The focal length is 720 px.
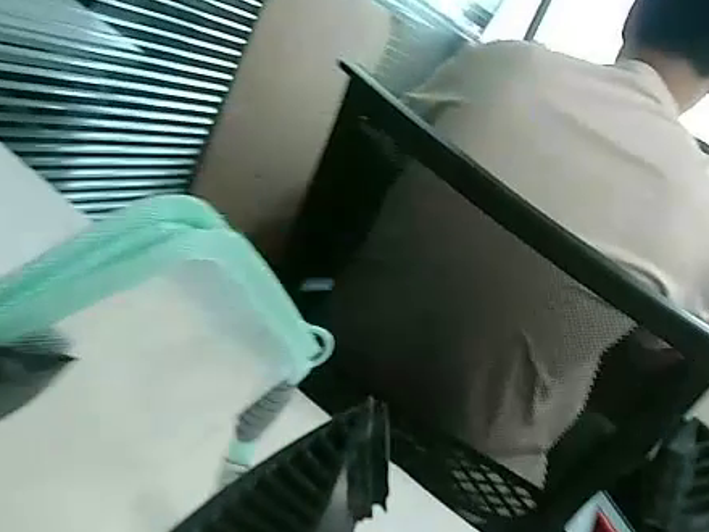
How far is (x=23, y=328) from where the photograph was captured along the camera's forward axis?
8.32 inches

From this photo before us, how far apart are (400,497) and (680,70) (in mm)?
614

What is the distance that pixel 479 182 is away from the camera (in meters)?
0.691

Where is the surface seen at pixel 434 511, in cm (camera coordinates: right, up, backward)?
(6.0, -18.5, -53.5)

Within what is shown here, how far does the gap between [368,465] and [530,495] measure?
718 millimetres

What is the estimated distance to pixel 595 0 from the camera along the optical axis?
2.299 metres

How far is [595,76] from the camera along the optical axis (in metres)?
0.796

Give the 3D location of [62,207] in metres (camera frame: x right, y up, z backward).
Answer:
(-0.234, 0.046, -0.617)

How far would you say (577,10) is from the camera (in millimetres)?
2324

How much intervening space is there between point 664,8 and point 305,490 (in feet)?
2.886

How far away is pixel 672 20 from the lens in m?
0.829

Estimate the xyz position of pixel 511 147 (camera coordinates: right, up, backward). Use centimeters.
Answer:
(17.0, 12.9, -78.5)

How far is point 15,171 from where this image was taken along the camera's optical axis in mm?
626

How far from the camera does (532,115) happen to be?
0.788 metres

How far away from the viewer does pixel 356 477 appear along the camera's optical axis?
0.119 meters
